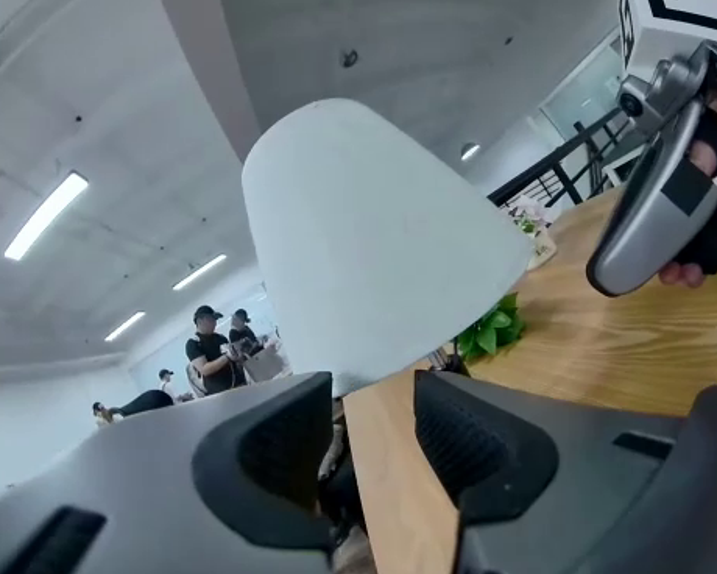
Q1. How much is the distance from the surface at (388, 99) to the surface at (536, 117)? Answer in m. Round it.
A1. 4.33 meters

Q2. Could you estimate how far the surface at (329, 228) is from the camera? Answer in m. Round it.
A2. 0.13 meters

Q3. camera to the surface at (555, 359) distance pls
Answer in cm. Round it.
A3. 27 centimeters

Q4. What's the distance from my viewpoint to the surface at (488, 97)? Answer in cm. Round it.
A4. 421 centimeters

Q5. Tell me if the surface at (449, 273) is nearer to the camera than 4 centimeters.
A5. no

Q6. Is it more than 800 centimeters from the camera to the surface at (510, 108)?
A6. no

